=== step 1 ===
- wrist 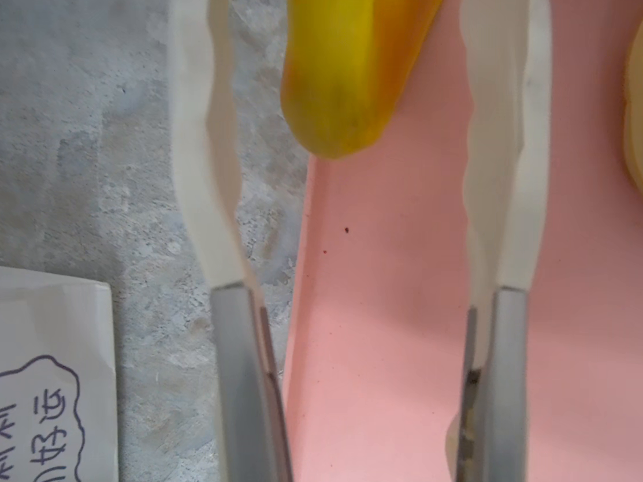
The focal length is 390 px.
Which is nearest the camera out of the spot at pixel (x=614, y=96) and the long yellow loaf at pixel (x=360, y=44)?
The long yellow loaf at pixel (x=360, y=44)
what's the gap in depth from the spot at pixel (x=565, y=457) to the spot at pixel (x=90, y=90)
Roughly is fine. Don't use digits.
Two inches
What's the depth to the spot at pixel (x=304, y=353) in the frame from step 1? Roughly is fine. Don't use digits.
Six inches
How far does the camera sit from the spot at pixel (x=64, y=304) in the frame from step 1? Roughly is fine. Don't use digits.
Six inches
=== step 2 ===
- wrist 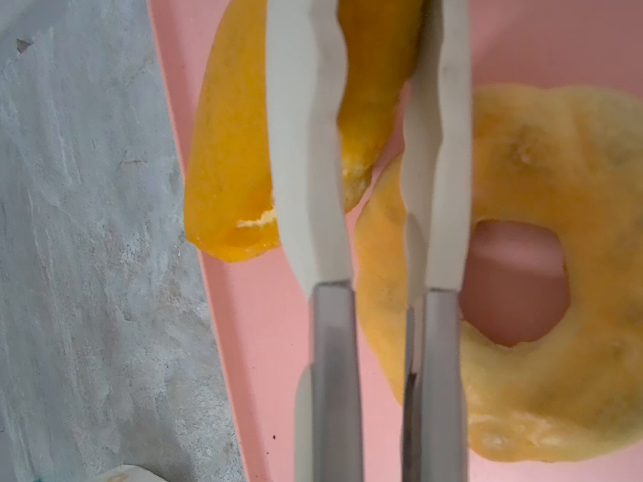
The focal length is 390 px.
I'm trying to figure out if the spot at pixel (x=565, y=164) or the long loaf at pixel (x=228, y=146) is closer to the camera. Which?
The spot at pixel (x=565, y=164)
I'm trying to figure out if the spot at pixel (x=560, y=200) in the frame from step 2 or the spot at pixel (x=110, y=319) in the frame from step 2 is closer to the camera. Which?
The spot at pixel (x=560, y=200) in the frame from step 2
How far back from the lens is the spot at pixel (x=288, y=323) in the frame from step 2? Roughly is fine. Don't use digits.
Seven inches
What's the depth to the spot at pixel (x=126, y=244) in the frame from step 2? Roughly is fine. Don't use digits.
Twelve inches
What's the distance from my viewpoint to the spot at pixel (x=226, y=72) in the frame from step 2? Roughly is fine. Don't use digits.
Five inches
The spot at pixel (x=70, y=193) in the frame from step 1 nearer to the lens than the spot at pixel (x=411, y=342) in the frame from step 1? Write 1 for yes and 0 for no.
0
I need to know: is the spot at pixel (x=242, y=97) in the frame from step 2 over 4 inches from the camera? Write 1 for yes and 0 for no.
1
